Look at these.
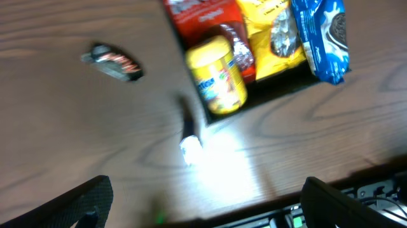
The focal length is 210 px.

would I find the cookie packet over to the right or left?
Right.
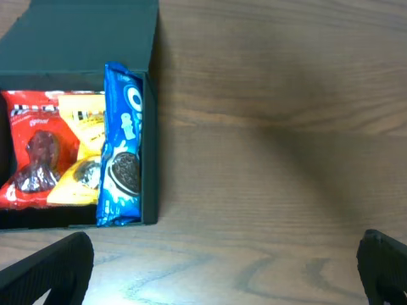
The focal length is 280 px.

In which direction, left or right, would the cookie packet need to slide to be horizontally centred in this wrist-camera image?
Right.
